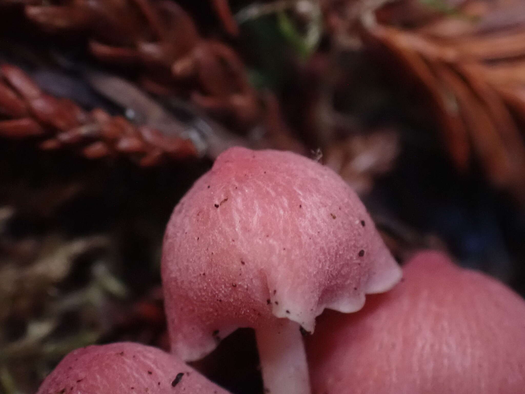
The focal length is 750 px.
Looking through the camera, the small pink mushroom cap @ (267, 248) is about 0.045 m away.
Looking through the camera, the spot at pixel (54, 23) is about 0.057 m away.
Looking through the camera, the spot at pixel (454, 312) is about 0.050 m away.
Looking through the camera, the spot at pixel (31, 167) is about 0.061 m away.
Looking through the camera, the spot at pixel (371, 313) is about 0.051 m away.
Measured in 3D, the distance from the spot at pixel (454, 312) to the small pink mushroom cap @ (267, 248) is 0.014 m.
